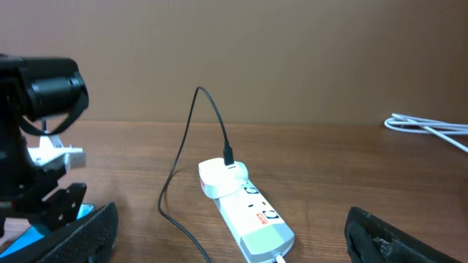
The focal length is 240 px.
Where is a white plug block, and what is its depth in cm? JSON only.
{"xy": [223, 178], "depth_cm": 33.6}
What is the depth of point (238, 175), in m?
0.345
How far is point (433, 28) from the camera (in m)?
0.507
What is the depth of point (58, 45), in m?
0.613
